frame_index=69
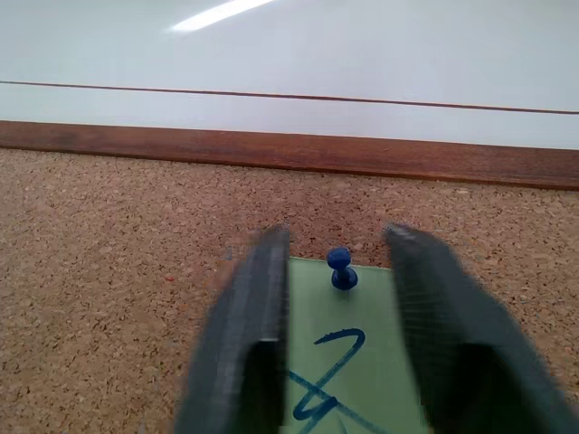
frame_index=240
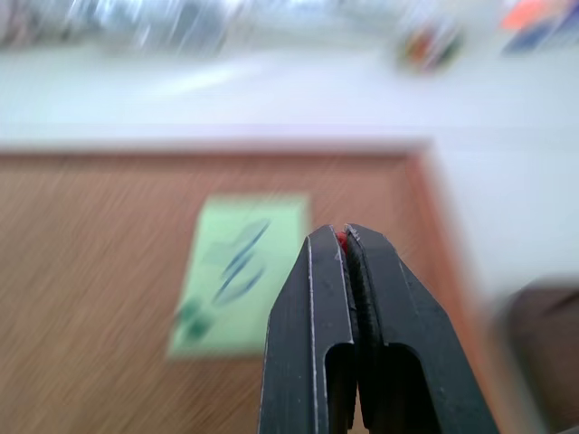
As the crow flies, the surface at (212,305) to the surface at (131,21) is 39.3 cm.
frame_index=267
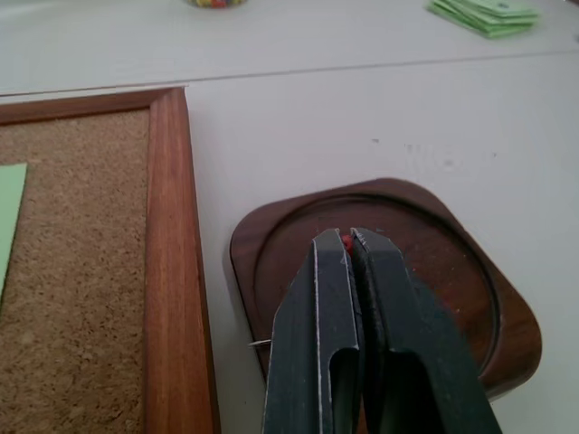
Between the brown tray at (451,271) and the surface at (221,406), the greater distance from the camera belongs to the brown tray at (451,271).
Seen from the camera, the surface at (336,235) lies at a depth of 9.0 cm.
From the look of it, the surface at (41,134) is 18.3 cm from the camera.
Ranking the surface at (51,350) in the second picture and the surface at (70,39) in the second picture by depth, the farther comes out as the surface at (70,39) in the second picture.
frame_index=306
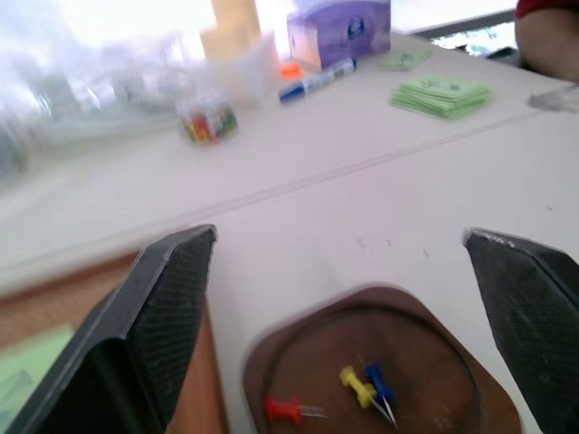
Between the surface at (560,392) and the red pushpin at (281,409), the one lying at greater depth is the red pushpin at (281,409).
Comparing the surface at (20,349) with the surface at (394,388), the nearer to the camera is the surface at (394,388).
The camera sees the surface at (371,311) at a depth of 17.6 cm.
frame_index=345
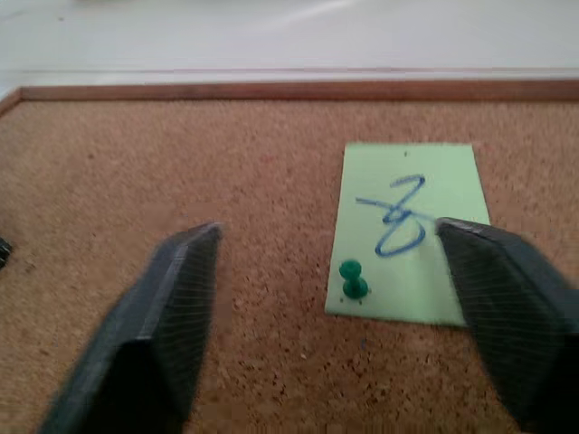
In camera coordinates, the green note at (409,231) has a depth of 13.1 cm.
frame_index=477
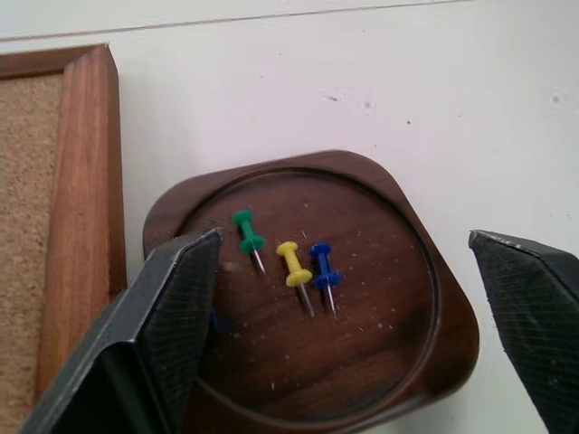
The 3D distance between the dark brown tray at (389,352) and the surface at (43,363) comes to 9.6 cm.
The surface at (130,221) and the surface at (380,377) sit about 9.9 cm from each other.
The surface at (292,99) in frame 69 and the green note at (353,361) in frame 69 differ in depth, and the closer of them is the green note at (353,361) in frame 69.
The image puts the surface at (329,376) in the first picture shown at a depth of 10.0 cm.
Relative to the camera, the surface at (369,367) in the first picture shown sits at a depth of 10.0 cm.
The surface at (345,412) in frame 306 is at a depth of 14.5 cm.
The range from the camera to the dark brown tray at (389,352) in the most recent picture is 10.5 cm.
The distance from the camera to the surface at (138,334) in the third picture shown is 11.5 cm.
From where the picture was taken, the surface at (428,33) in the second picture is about 32.4 cm away.
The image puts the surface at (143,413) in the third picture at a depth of 9.7 cm.
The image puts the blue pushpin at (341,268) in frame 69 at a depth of 10.9 cm.
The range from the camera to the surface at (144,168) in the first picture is 15.9 cm.
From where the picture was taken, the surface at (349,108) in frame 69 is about 17.3 cm away.
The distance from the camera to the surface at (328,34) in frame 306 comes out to 47.6 cm.
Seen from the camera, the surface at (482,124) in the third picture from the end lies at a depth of 32.7 cm.
